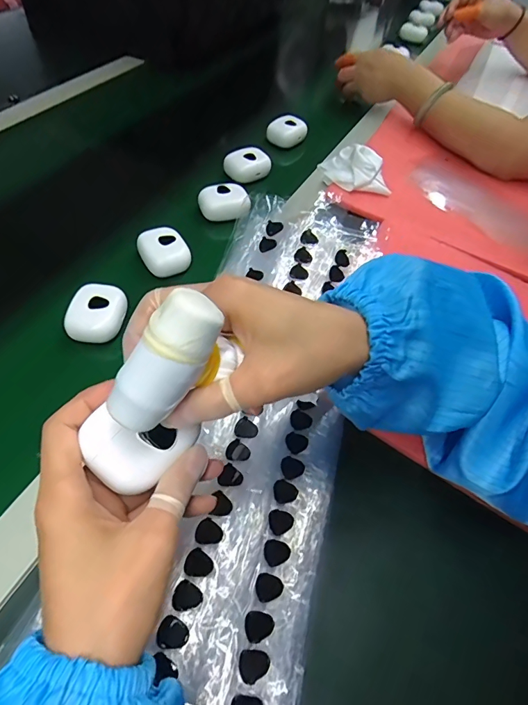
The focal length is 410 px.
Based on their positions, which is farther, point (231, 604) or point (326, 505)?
point (326, 505)

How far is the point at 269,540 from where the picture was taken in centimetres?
27.5

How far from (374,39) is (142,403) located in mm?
2058

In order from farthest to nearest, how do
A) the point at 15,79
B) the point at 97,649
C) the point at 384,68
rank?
the point at 15,79 → the point at 384,68 → the point at 97,649

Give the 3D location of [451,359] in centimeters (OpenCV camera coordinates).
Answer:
(11.0, 0.4, 24.1)

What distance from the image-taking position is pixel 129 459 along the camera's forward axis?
19.4cm

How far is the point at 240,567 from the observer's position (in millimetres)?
263

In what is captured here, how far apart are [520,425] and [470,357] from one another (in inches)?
3.05

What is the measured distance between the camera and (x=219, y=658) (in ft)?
0.778

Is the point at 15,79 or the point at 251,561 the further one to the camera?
the point at 15,79

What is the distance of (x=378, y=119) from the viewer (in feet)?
2.123

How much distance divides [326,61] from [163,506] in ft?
4.188

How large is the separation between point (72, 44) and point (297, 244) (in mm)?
729

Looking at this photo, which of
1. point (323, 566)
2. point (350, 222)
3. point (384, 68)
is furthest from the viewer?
point (384, 68)

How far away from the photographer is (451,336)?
237 mm

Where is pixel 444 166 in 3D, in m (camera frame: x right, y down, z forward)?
(0.248, -0.255, 0.565)

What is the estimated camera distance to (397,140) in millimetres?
592

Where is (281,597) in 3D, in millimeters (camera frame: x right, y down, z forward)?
(11, 155, 260)

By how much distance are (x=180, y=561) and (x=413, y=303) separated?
20.6cm

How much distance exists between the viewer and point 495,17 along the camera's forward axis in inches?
24.70

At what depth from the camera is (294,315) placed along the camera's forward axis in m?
0.188

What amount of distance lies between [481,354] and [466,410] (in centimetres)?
3.5

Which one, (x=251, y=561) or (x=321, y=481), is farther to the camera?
(x=321, y=481)
